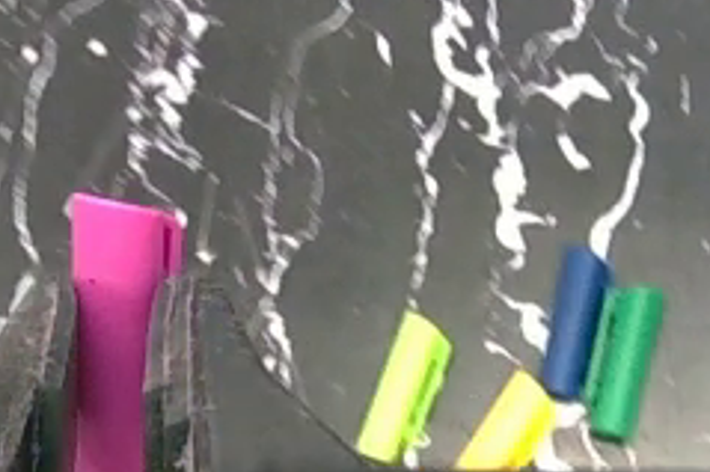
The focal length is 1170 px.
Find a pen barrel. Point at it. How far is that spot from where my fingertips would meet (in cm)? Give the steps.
Where the fingertips would meet: pixel (125, 300), depth ≈ 14.9 cm
Pen barrel: pixel (586, 274), depth ≈ 31.8 cm
Forward = object depth − fingertip depth = 31.8 − 14.9 = 16.9 cm
Right of the fingertips ≈ 11.6 cm
Down from the fingertips ≈ 1.2 cm
Straight-line distance = √(forward² + right² + down²) = √(16.9² + 11.6² + 1.2²) = 20.5 cm
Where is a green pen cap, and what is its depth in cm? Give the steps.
Pixel: (634, 313)
Edge pixels: (602, 435), (640, 285)
Apparent size = √((640 − 602)² + (435 − 285)²) = 155 px
Physical size ≈ 4.1 cm
Depth = focal length × physical size ÷ apparent size = 1170 × 4.1 ÷ 155 = 30.9 cm
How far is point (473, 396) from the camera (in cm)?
32.6
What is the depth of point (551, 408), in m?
0.31
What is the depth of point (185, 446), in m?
0.09
